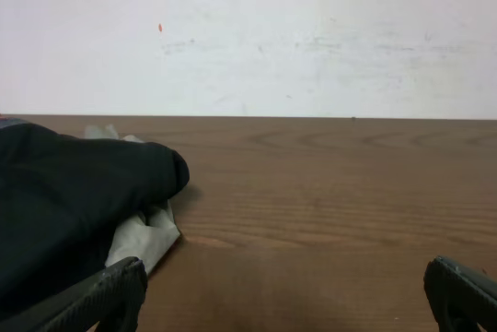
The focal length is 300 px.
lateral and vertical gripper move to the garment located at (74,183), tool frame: Left: 17.9cm, then down: 5.0cm.
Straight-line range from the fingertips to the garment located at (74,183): 23.6cm.
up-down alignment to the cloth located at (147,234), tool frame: Down: 9.9cm.
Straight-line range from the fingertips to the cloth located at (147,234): 21.3cm.
